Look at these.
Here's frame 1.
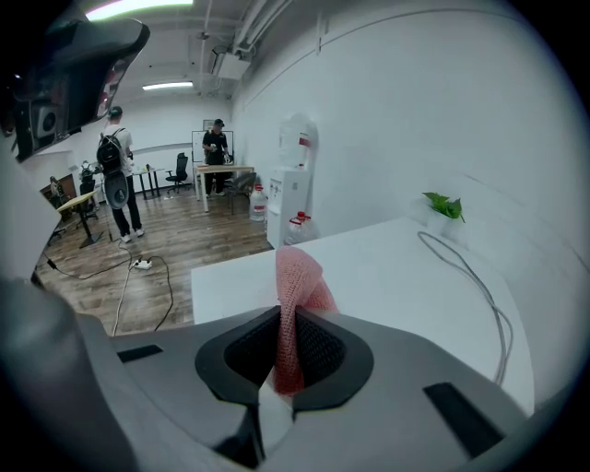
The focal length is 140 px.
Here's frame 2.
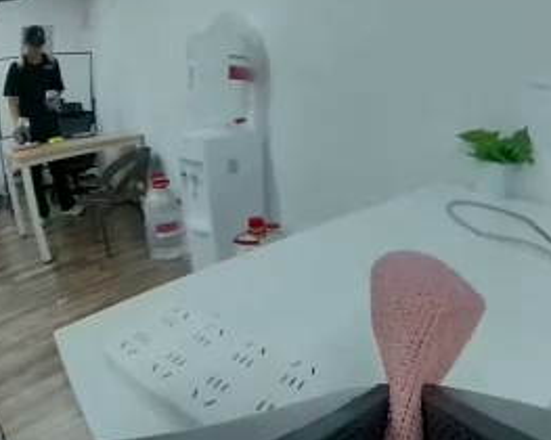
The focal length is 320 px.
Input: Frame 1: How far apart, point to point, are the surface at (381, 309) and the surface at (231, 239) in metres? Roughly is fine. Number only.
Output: 1.8
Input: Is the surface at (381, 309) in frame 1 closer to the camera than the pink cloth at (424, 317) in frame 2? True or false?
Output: false
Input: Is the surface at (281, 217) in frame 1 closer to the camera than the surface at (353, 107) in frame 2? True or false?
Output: false
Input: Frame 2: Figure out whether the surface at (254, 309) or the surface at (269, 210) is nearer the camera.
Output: surface at (254, 309)
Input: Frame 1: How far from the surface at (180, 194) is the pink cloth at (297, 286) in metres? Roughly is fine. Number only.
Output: 4.6
